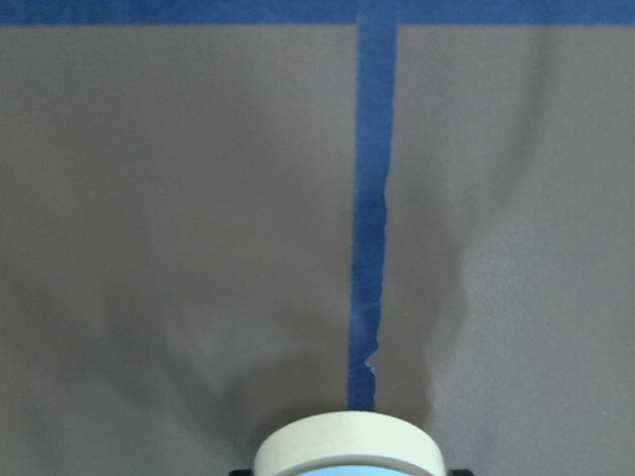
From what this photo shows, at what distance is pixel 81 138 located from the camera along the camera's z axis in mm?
123

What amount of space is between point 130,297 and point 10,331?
1.61 inches

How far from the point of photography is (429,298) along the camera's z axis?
0.146 m

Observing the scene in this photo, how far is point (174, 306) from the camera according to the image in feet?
0.470

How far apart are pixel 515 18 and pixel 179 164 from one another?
9.5 cm

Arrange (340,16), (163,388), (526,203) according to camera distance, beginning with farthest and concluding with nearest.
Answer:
1. (163,388)
2. (526,203)
3. (340,16)

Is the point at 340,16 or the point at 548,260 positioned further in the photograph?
the point at 548,260

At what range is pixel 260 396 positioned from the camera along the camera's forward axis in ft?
0.518

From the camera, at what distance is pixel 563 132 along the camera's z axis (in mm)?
127

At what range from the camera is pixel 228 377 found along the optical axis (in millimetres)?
154

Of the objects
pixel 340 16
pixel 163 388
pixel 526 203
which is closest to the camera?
pixel 340 16

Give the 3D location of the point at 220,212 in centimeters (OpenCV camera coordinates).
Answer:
(-2.8, -0.8, 13.2)

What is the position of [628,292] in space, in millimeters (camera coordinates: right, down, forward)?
(100, 17, 148)

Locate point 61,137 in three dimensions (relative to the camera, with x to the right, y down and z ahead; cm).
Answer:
(-6.8, -2.7, 12.2)

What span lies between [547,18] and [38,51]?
0.128m

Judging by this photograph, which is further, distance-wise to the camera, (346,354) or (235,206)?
(346,354)

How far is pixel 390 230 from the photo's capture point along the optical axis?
13.6cm

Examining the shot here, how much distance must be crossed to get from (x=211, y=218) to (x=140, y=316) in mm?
41

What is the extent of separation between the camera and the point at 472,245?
0.456ft

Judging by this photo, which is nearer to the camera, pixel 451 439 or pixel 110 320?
pixel 110 320

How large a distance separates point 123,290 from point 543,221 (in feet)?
0.420

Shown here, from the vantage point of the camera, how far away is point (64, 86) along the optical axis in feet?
0.386
